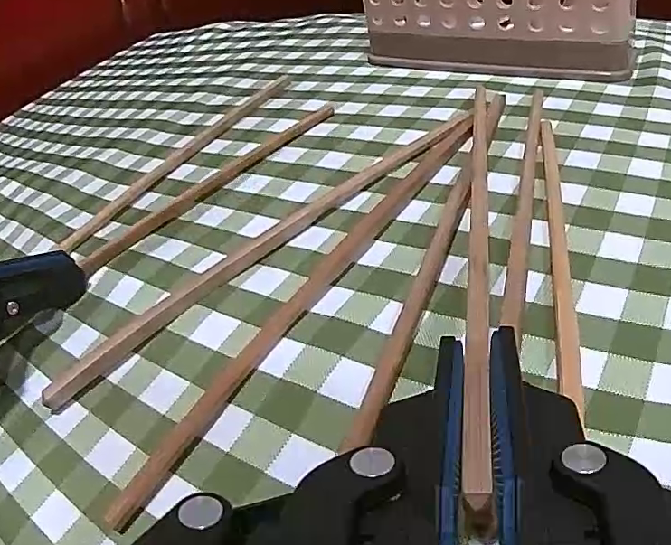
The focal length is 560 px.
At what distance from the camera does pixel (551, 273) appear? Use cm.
17.6cm.
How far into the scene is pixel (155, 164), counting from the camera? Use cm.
32.0cm.
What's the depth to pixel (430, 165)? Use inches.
9.4in.
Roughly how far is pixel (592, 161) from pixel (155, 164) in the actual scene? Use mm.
244mm.
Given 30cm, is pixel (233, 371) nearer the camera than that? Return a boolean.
True
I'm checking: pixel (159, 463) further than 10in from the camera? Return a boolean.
False
